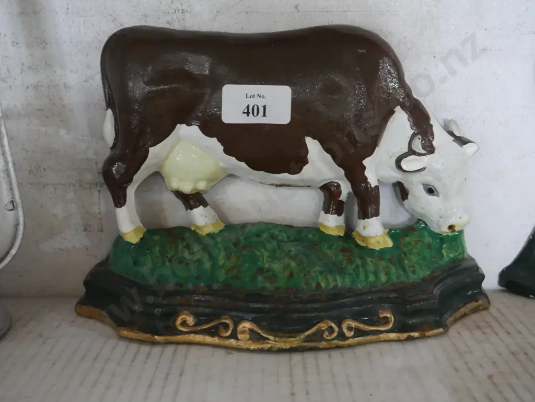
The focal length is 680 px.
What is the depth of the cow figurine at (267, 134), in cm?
39.5
